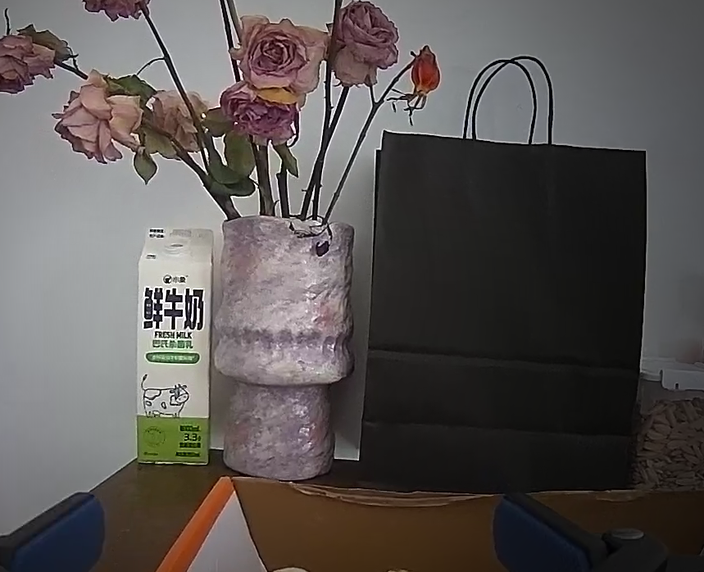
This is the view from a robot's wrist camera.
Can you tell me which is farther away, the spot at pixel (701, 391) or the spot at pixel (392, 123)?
the spot at pixel (392, 123)

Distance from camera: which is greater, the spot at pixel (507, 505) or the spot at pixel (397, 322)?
the spot at pixel (397, 322)

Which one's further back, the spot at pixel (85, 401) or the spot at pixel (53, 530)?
the spot at pixel (85, 401)

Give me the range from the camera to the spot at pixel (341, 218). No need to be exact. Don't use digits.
sixty-four centimetres

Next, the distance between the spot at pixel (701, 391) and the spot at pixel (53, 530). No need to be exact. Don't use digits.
fifty-eight centimetres

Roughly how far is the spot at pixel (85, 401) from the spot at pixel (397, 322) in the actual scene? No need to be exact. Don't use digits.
forty centimetres

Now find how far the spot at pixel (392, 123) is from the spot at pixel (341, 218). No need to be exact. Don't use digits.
twelve centimetres

